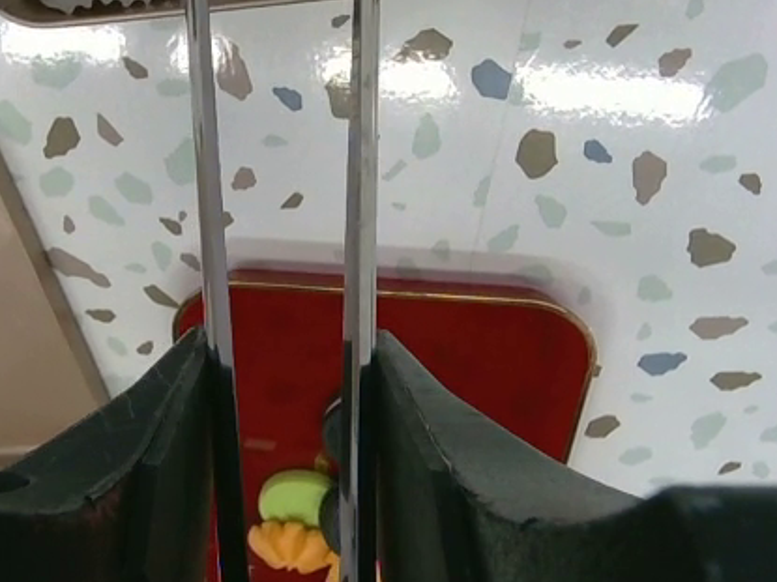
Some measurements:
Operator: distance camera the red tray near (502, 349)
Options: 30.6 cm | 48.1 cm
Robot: 30.6 cm
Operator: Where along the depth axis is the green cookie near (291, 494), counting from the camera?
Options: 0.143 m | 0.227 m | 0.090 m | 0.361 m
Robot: 0.361 m
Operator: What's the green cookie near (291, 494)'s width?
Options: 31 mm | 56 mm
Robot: 31 mm
